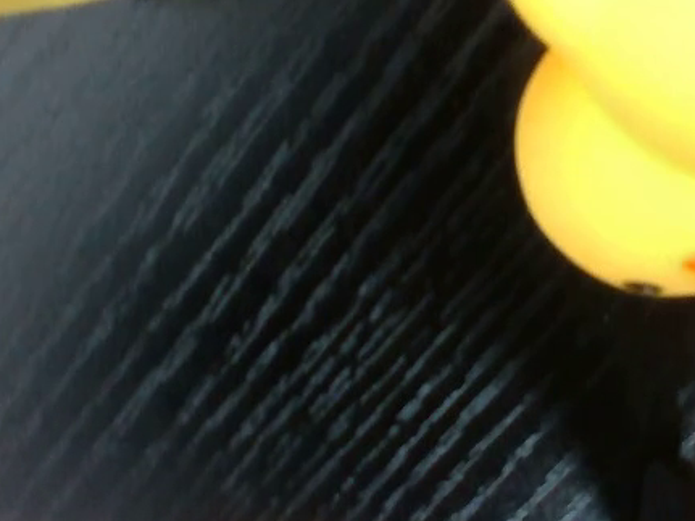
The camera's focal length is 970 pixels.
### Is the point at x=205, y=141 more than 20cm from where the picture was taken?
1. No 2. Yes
1. No

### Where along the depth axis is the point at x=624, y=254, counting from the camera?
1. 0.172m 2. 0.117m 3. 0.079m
3. 0.079m

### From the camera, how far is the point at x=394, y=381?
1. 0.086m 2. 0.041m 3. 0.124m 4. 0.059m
3. 0.124m

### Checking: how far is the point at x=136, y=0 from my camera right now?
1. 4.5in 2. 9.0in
1. 4.5in

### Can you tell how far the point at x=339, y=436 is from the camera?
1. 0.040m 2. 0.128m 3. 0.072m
2. 0.128m

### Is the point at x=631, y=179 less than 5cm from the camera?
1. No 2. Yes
1. No

